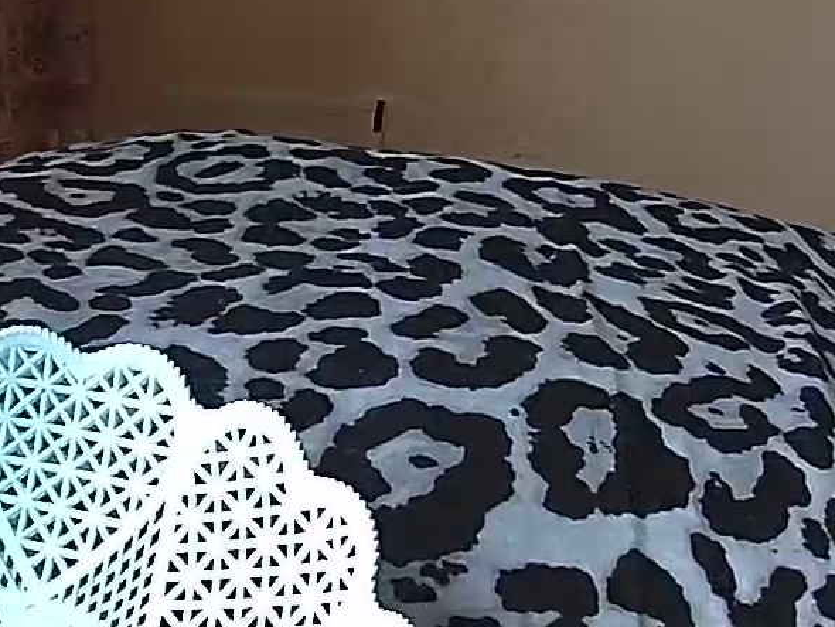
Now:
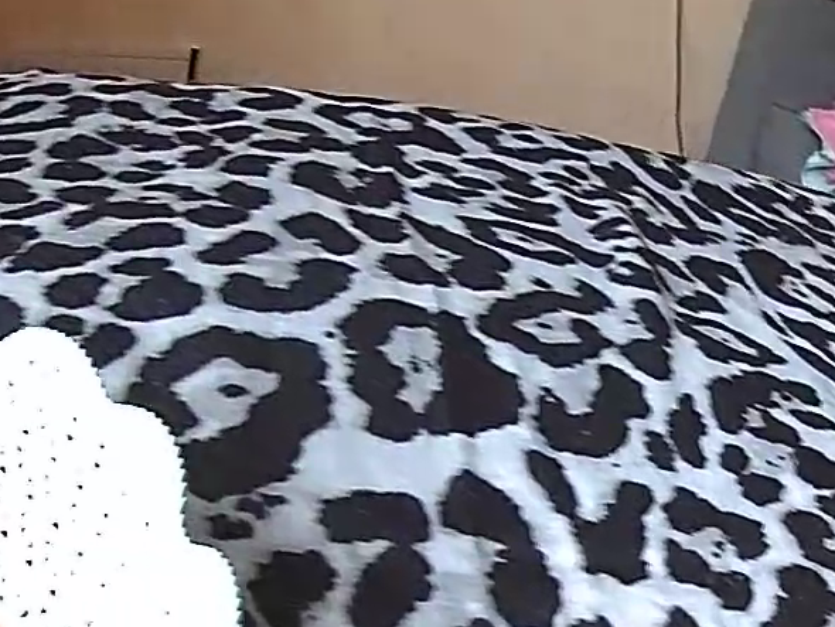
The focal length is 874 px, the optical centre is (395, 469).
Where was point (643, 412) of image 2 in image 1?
[803, 500]
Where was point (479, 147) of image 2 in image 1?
[659, 226]
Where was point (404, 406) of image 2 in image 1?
[580, 485]
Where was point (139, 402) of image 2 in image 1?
[335, 469]
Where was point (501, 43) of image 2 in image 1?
[681, 106]
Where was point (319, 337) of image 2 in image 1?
[504, 414]
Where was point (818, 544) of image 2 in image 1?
out of view
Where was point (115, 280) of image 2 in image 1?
[313, 348]
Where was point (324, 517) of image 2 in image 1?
[501, 586]
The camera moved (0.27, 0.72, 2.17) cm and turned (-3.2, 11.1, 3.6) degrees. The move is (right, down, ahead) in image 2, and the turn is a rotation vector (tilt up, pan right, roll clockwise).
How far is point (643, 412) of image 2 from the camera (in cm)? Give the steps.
In image 1: (803, 500)
Lens distortion: too large to triangulate
Estimated depth ≈ 32.9 cm
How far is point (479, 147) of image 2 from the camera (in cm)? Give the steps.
In image 1: (659, 226)
Lens distortion: too large to triangulate
Estimated depth ≈ 49.7 cm
